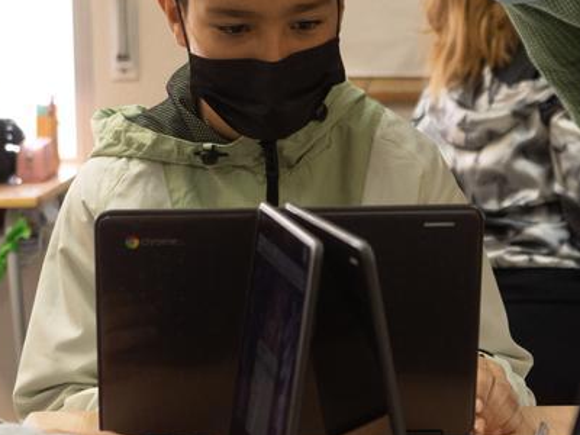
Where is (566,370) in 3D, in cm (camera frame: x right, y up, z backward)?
(50, -28, -275)

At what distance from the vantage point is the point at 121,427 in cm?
142

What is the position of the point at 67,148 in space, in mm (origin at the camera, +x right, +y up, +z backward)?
(-666, 206, -4541)

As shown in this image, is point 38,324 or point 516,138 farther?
point 516,138

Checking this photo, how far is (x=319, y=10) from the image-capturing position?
1.78m

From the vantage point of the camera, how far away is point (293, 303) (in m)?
1.19

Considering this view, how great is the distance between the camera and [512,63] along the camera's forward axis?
10.9ft

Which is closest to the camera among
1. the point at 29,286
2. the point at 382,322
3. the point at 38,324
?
the point at 382,322

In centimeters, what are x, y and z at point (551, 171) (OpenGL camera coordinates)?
(56, 10, -324)

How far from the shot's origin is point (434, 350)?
4.62 ft

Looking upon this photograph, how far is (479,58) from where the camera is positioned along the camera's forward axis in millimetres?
3315

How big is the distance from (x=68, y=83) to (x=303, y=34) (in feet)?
9.36

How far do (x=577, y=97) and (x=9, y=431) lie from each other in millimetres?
1150

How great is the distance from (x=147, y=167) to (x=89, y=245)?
13 cm

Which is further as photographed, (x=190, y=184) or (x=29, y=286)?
(x=29, y=286)

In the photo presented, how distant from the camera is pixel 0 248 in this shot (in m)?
3.75

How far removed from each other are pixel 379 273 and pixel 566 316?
1580 mm

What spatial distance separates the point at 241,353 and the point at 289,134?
491 millimetres

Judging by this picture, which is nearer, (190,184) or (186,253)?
(186,253)

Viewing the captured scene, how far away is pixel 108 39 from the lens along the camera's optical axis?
4.41m

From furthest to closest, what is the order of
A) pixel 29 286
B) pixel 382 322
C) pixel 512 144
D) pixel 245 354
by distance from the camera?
pixel 29 286, pixel 512 144, pixel 245 354, pixel 382 322

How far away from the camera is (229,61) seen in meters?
1.76

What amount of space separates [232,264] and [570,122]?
197cm
